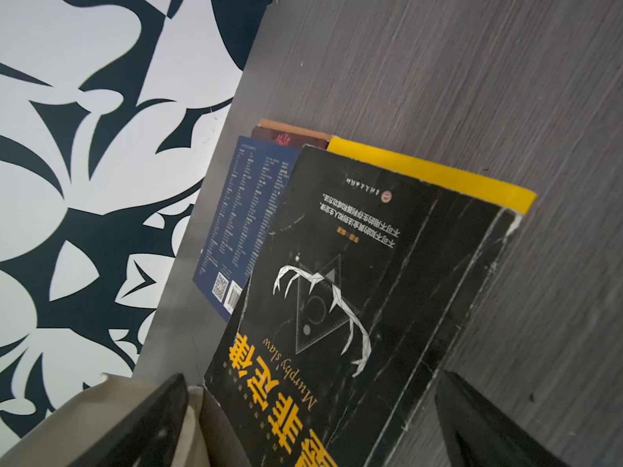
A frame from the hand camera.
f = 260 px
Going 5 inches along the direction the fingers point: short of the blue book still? Yes
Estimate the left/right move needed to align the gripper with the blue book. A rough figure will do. Around 3 inches left.
